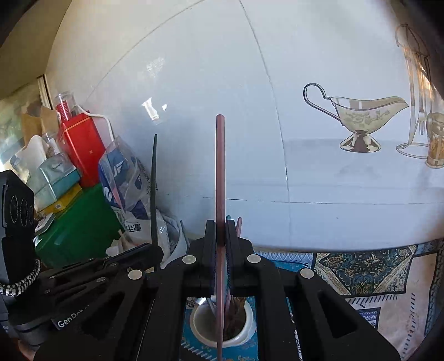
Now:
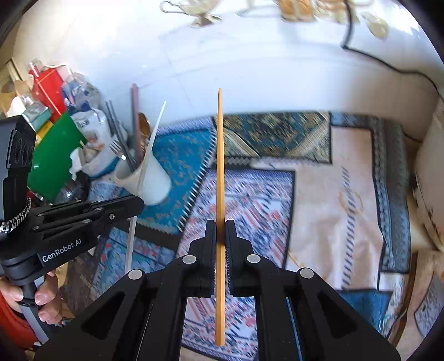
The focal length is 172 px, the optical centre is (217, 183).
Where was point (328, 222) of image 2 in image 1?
out of view
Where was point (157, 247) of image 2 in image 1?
out of view
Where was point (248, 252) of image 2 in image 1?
on the gripper
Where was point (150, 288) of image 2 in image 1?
on the gripper
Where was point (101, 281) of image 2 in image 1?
out of view
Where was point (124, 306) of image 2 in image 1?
on the gripper
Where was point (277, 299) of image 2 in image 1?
on the gripper
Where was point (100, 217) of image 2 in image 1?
on the gripper
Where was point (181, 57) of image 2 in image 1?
[309, 183]
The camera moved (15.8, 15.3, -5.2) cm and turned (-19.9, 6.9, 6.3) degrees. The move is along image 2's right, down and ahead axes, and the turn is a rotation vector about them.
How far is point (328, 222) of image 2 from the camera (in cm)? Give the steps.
In image 1: out of view, so can't triangulate
Depth ≈ 21.6 cm
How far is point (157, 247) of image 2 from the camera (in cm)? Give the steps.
In image 1: out of view, so can't triangulate
Depth ≈ 28.1 cm
